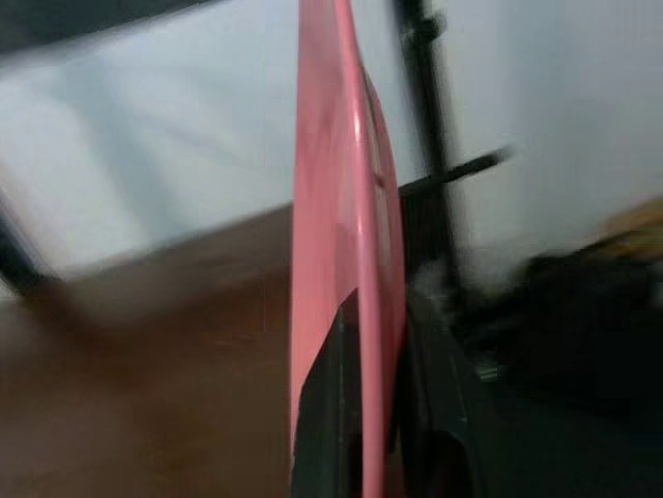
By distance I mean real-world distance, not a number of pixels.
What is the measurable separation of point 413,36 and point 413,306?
2.436 ft

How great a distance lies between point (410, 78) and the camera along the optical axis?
0.757 metres

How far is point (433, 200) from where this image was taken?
0.839 metres

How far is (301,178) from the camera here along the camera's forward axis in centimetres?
20.1

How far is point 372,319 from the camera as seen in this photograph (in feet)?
0.223

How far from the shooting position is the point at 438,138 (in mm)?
807

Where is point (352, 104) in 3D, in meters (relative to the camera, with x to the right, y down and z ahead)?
(0.003, -0.024, 0.071)

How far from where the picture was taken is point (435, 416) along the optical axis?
67 mm

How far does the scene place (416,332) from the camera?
0.268 ft

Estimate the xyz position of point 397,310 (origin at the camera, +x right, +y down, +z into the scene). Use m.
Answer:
(0.013, 0.013, 0.081)

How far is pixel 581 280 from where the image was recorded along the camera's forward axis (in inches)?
33.46

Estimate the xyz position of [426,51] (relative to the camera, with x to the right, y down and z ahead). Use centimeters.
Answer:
(16.7, -34.5, 73.9)

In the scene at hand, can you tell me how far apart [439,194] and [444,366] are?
2.640 feet

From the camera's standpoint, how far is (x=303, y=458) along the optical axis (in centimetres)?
6.5

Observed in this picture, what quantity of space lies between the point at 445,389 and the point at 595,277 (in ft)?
3.084
